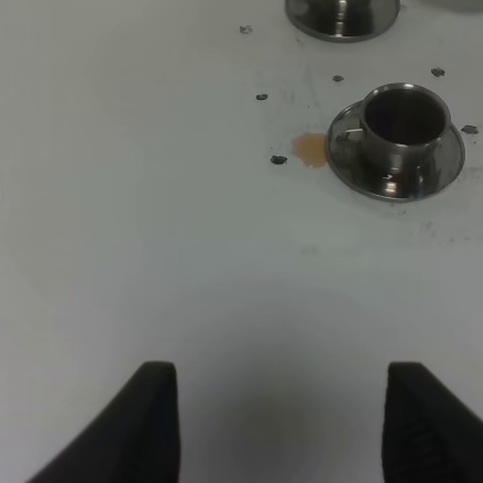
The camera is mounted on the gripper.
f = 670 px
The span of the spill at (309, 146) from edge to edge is 22 mm.
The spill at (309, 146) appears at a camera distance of 462 mm.
